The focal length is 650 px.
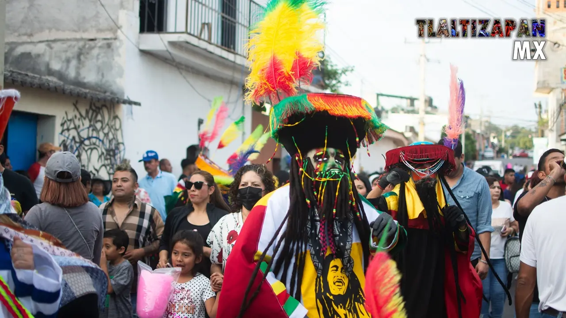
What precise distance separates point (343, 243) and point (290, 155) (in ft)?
1.96

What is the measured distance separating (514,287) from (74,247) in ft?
27.7

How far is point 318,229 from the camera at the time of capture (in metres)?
3.52

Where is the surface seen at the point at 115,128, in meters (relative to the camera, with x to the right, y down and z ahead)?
(-3.11, -0.56, 11.95)

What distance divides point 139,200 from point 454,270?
326 centimetres

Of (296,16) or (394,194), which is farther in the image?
(394,194)

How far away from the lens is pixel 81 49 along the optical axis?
1234 centimetres

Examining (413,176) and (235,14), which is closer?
(413,176)

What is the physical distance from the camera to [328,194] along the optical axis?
3.50 m

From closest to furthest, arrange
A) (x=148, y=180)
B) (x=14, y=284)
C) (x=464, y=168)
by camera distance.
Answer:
(x=14, y=284)
(x=464, y=168)
(x=148, y=180)

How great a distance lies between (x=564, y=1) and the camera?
36062mm

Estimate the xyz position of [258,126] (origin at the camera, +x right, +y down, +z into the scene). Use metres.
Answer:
(-0.28, -0.38, 7.62)

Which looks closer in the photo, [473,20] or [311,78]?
[311,78]

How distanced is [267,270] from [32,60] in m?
10.6

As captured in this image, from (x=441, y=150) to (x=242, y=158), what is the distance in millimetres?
3224

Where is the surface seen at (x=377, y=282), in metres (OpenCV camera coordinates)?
(0.48, 0.63, 3.28)

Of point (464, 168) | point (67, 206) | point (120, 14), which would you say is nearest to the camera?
point (67, 206)

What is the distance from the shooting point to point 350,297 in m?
3.43

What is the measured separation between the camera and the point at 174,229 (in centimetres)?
593

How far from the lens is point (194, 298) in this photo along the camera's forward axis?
16.6 feet

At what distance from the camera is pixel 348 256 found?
352cm

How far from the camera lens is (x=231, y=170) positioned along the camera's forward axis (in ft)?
26.0

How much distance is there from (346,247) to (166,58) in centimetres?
1079
